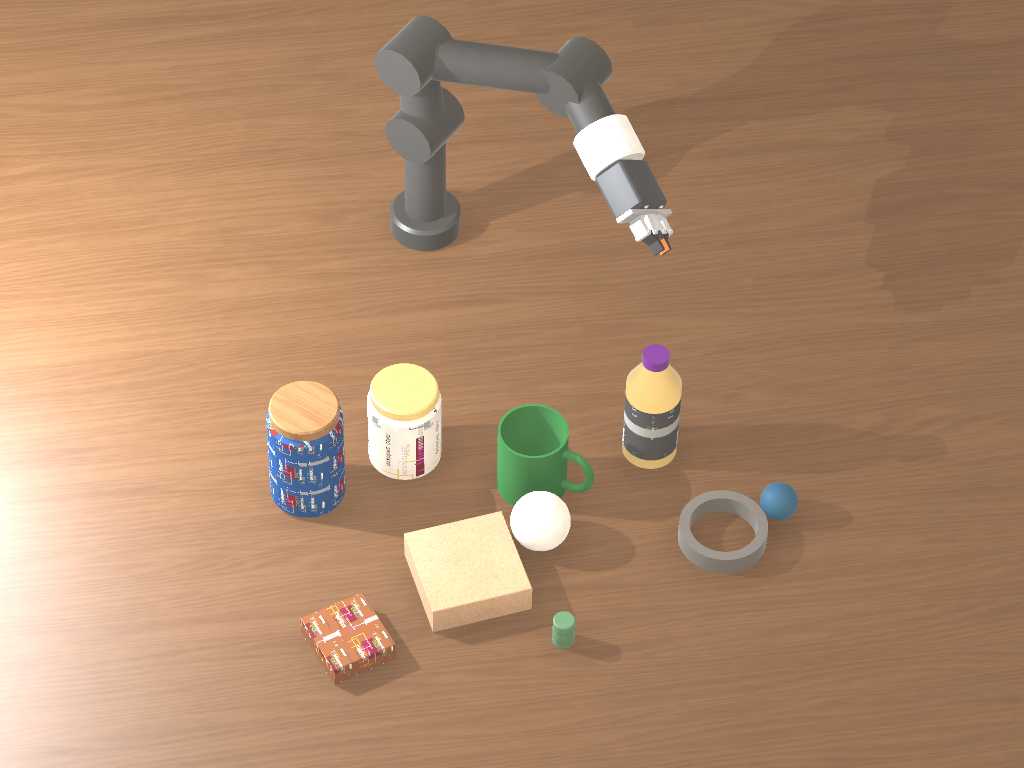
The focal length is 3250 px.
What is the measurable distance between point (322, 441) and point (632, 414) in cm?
35.5

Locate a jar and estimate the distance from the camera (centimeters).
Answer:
(404, 421), 359.0 centimeters

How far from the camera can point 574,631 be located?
3504mm

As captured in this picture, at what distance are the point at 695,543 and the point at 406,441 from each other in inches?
13.37

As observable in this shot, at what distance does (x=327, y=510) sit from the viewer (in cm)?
362.2

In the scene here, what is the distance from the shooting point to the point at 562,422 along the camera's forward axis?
3.61m

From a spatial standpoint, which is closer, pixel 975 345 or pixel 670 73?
pixel 975 345

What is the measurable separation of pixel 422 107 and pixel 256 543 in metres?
0.55

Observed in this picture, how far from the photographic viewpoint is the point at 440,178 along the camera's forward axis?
3.84 m

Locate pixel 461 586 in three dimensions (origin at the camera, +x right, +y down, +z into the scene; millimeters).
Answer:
(-55, 219, 3521)

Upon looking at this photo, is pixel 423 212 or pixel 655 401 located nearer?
pixel 655 401

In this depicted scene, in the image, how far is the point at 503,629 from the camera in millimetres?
3531

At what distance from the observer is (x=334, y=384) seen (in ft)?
12.33

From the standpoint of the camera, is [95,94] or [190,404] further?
[95,94]

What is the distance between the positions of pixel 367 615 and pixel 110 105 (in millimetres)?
881

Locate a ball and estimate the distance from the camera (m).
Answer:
(779, 501), 3.606 m

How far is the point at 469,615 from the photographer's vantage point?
11.559ft

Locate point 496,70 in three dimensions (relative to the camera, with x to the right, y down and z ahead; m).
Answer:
(-0.018, -0.358, 3.711)

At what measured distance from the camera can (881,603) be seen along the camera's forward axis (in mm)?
3563
